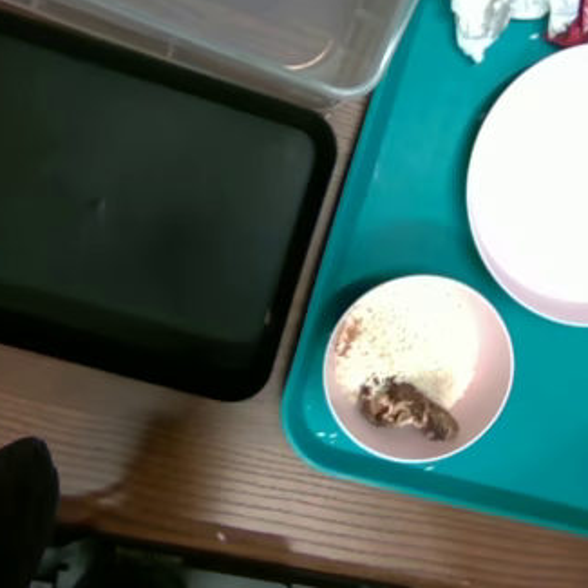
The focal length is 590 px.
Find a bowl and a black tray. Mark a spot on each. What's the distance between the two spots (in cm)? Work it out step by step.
Bowl: pixel (398, 444), depth ≈ 38.4 cm
Black tray: pixel (73, 190), depth ≈ 37.2 cm
Difference in the image plane ≈ 26.5 cm
Depth difference = 38.4 − 37.2 = 1.2 cm
Distance = √(difference in the image plane² + depth difference²) = √(26.5² + 1.2²) = 26.5 cm
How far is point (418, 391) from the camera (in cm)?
39.4
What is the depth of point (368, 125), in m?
0.38
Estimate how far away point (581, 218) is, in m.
0.41
